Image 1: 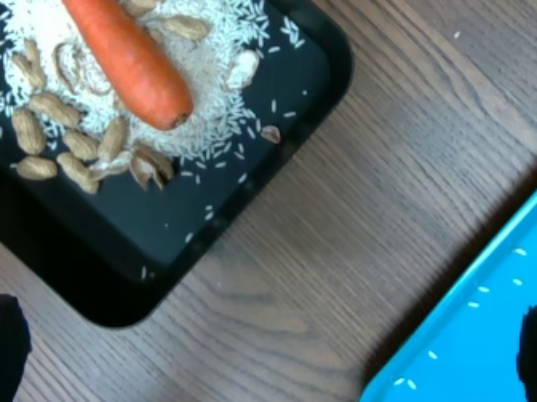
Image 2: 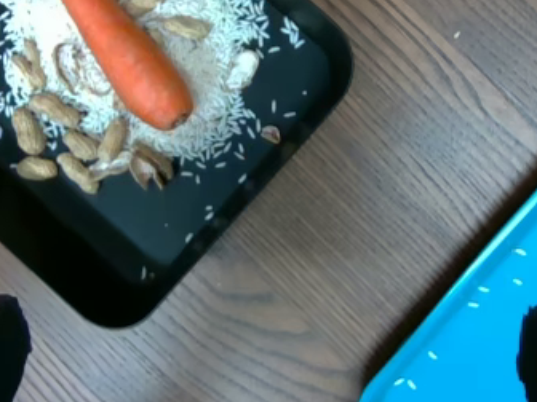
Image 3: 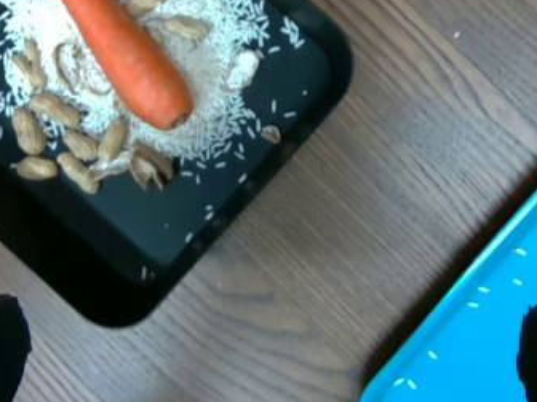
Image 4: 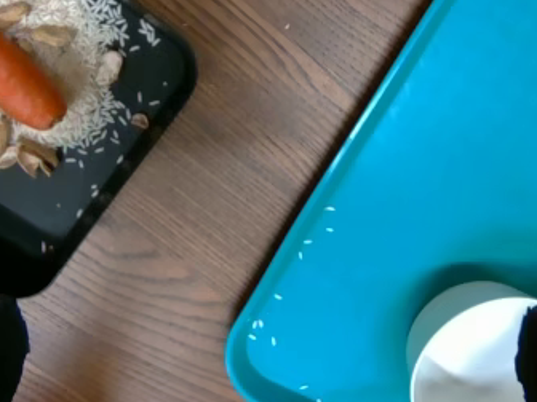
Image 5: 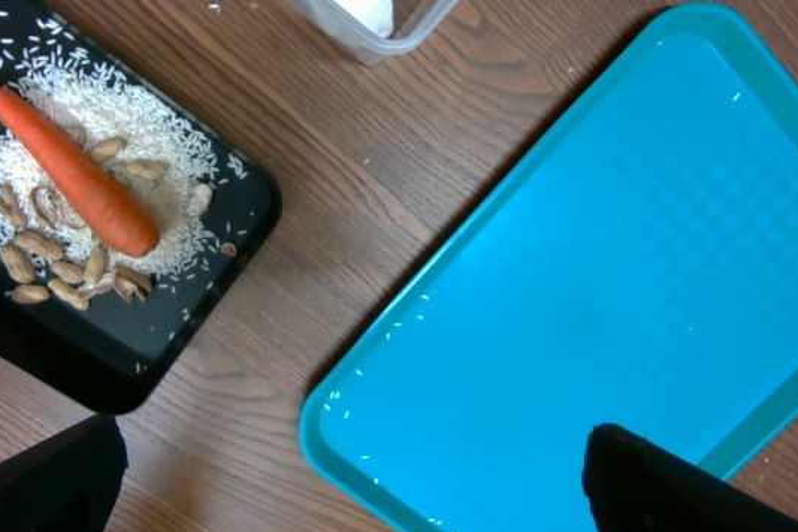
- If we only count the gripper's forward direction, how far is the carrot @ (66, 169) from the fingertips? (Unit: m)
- around 0.202 m
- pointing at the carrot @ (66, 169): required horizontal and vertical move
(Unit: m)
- 0.166 m left, 0.003 m up
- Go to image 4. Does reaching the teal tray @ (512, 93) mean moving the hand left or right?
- right
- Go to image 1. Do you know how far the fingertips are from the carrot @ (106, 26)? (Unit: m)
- around 0.188 m
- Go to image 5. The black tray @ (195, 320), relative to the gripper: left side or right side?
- left
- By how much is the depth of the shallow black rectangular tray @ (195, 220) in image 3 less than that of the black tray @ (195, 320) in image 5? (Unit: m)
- 0.046 m
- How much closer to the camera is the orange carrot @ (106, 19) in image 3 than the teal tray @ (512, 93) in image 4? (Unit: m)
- 0.094 m
